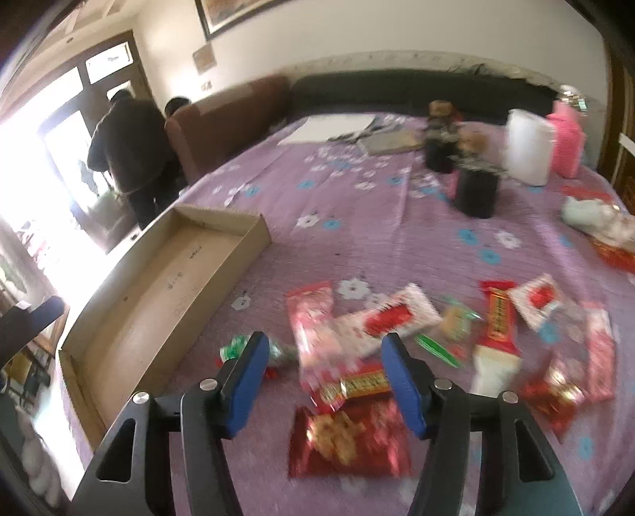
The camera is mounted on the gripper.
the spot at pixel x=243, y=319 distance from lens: 20.3 centimetres.
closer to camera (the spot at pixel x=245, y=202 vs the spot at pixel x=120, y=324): The spot at pixel x=120, y=324.
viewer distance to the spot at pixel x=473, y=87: 81.4 centimetres.
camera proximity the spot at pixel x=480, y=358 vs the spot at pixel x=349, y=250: The spot at pixel x=480, y=358.
